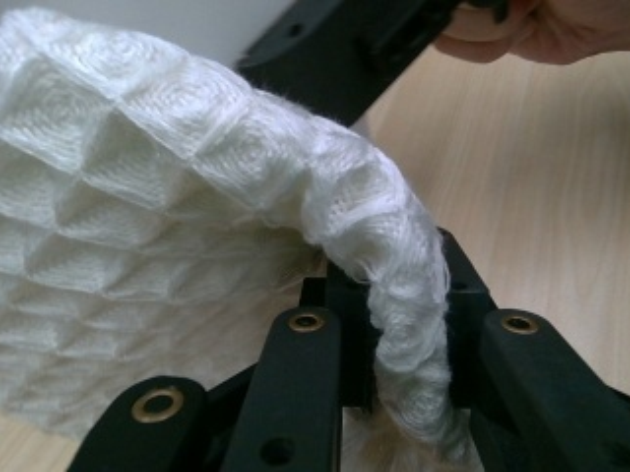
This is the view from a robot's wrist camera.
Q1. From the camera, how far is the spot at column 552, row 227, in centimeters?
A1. 20.5cm.

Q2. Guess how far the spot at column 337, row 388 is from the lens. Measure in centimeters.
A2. 5.7cm.

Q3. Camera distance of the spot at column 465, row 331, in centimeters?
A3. 7.6cm.

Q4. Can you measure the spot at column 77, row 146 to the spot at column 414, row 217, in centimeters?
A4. 5.5cm.

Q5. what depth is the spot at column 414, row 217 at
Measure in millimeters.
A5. 73mm.

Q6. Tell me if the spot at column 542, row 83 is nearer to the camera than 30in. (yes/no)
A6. Yes.

